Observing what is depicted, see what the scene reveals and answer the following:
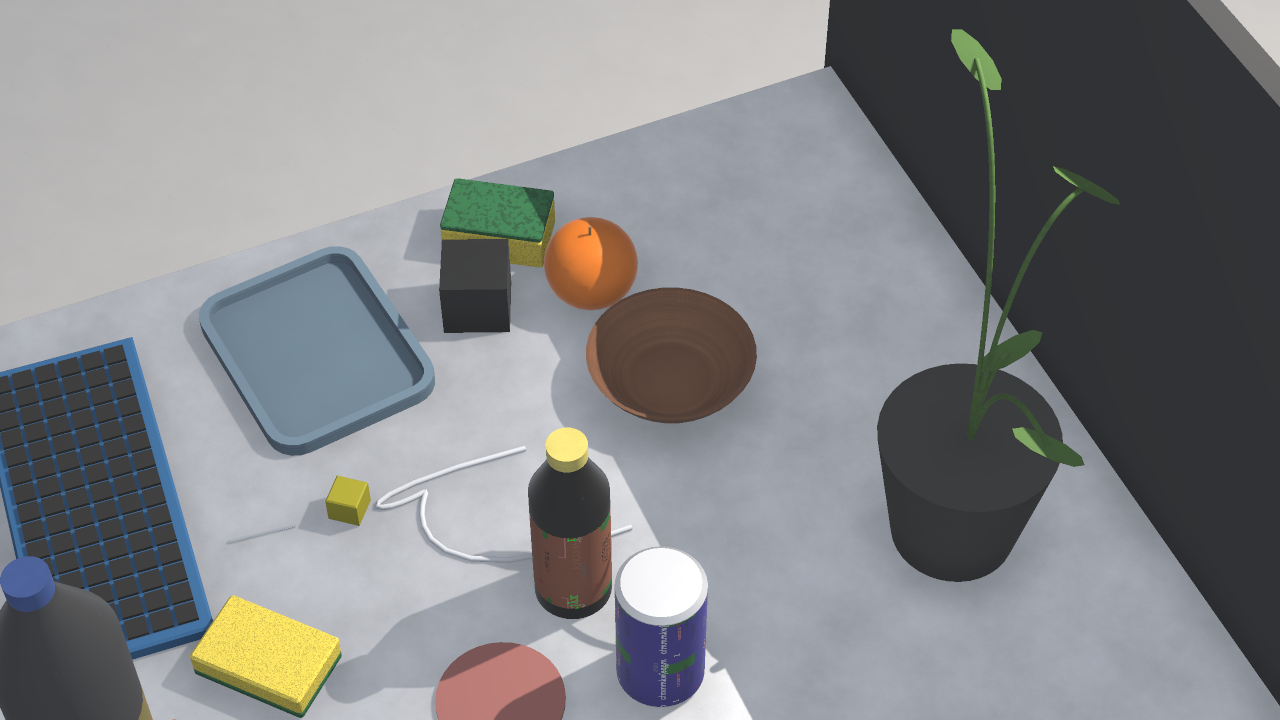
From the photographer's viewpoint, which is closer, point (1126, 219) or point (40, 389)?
point (1126, 219)

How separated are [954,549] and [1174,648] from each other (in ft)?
0.605

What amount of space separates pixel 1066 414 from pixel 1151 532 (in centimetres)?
12.8

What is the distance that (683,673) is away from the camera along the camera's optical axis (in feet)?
5.336

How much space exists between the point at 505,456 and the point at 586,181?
31.0 cm

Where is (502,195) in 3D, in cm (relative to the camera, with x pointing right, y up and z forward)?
(-11.8, 14.1, 193.0)

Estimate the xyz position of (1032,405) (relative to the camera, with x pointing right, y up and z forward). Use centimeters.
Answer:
(29.4, -3.4, 168.0)

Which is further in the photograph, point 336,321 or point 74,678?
point 336,321

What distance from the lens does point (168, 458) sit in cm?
180.4

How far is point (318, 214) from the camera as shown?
290.8 cm

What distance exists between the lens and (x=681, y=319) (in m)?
1.872

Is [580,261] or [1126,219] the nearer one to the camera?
[1126,219]

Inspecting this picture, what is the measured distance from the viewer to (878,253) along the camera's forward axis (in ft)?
6.364

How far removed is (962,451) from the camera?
1654 mm

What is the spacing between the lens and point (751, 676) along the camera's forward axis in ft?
5.502

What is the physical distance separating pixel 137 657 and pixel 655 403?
457 millimetres

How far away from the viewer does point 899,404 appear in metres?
1.681

